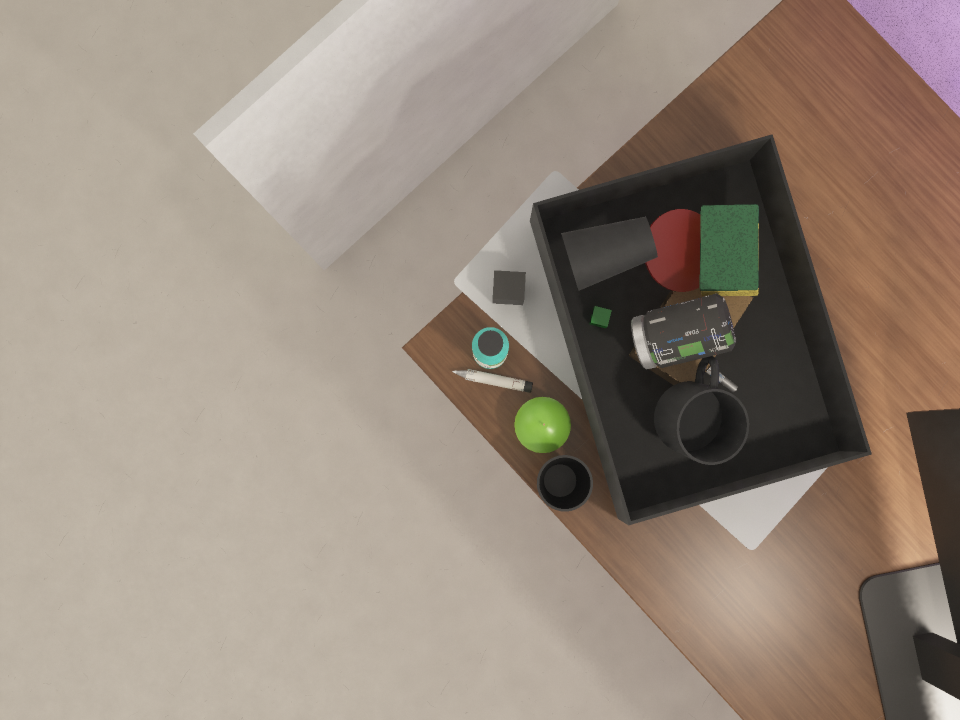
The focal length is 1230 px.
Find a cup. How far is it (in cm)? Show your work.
Location: (564, 483)
Edges: (565, 455), (565, 511)
Size in pixels = 511 - 455 = 56 px
Physical size ≈ 7.2 cm
Distance = focal length · physical size / size in pixels = 1230 · 7.2 / 56 = 158.1 cm
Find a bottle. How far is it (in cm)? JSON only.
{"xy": [490, 347], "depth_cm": 144.2}
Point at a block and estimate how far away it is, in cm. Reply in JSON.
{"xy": [508, 287], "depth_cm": 153.5}
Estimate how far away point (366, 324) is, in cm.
234.9
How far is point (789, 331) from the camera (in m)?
1.58
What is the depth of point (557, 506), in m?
1.48
